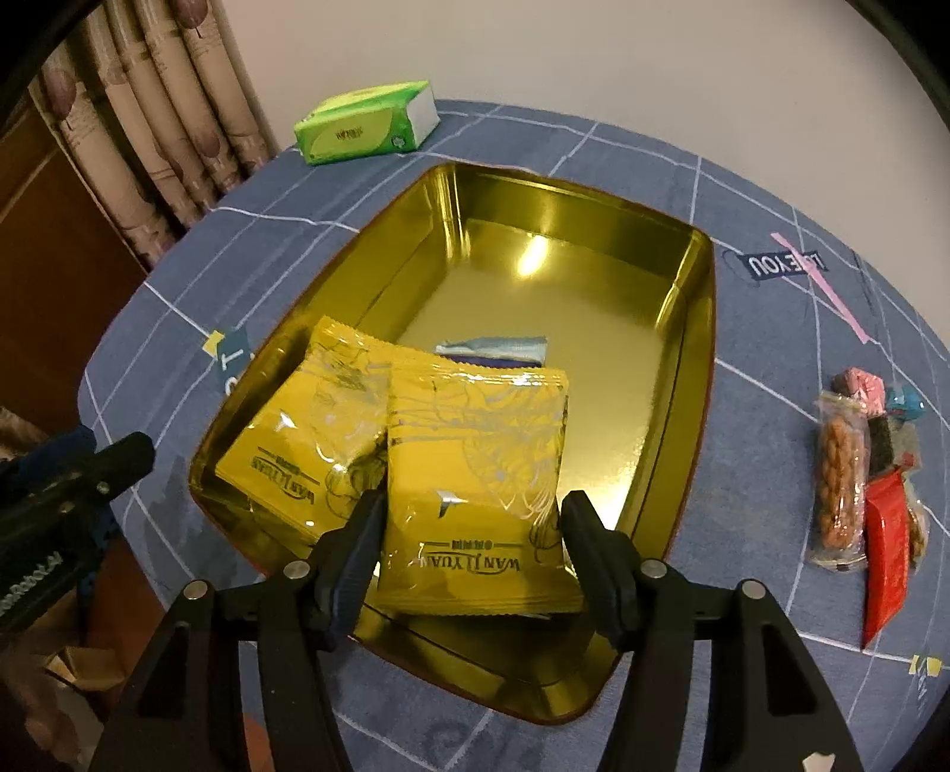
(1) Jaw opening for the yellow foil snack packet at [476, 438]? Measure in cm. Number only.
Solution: 5.3
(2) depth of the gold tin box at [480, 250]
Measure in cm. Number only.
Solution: 22.3
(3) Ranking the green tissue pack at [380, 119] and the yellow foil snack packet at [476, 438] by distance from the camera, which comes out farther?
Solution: green tissue pack
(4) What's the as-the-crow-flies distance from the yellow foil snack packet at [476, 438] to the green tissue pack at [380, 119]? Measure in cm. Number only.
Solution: 33.6
